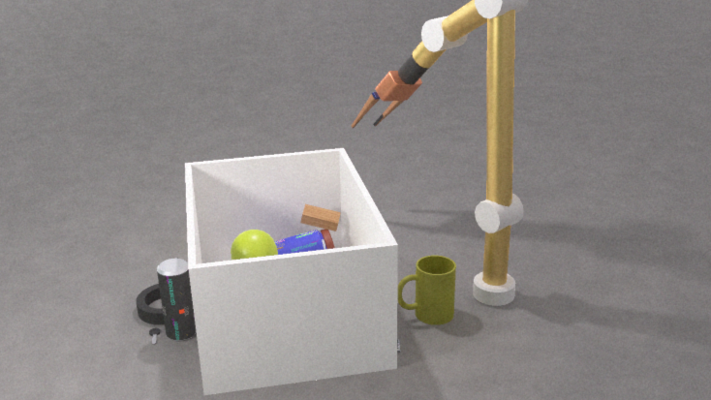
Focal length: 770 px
What's the distance to the can @ <176, 299> from the camera position? [millimetres] A rough figure will do.
Answer: roughly 1249 millimetres
Distance between the can @ <176, 299> and the block @ <320, 217> please
[millimetres] A rough figure will do.
Answer: roughly 309 millimetres
Work out how far the block @ <320, 217> is from the camera's viewpoint. [millimetres] A rough figure will do.
Answer: roughly 1414 millimetres
Report the depth value at the mug @ <432, 290>. [millimetres] A rough figure will do.
Answer: roughly 1294 millimetres
what is distance of the point at <584, 62> to the camera
[millimetres] A rough figure will do.
Answer: roughly 2812 millimetres
